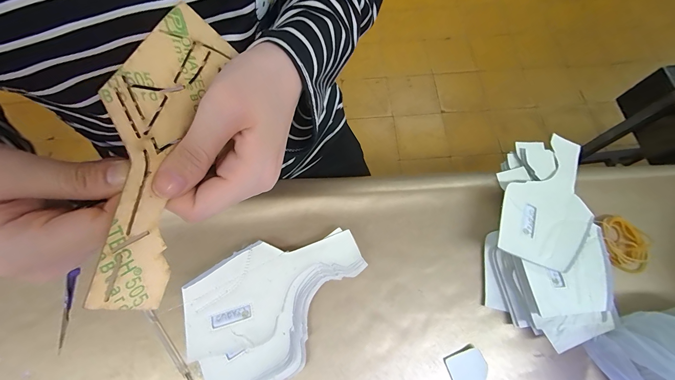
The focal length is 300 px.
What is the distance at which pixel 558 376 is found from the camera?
0.869 ft

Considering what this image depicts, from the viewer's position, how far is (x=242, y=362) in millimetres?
253

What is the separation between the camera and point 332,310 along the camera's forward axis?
0.290 metres

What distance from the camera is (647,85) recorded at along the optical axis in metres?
0.707

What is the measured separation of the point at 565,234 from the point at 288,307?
0.270 m

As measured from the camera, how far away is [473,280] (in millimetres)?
298

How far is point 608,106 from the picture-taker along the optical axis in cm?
106.8

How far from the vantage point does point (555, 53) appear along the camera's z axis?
4.077 feet

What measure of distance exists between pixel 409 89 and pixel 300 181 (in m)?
1.014

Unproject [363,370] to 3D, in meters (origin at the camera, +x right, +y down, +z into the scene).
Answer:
(0.024, 0.164, 0.271)

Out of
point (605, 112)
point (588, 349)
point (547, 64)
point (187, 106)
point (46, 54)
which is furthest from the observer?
point (547, 64)

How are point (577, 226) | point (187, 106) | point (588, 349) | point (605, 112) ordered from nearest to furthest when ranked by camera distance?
point (187, 106) < point (588, 349) < point (577, 226) < point (605, 112)

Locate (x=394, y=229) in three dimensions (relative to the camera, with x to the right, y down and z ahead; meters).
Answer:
(0.061, 0.043, 0.321)

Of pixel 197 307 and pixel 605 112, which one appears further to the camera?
pixel 605 112

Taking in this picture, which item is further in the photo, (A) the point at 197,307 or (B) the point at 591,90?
(B) the point at 591,90

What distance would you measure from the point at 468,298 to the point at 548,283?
70 mm

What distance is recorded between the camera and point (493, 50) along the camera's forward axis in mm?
1273

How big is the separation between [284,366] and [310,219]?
0.138m

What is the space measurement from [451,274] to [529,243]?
0.077m

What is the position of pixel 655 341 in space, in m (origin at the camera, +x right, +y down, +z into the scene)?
(0.249, 0.118, 0.232)

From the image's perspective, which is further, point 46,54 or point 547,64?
point 547,64

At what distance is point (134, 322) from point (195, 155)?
9.19 inches

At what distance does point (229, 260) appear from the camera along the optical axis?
0.287 metres
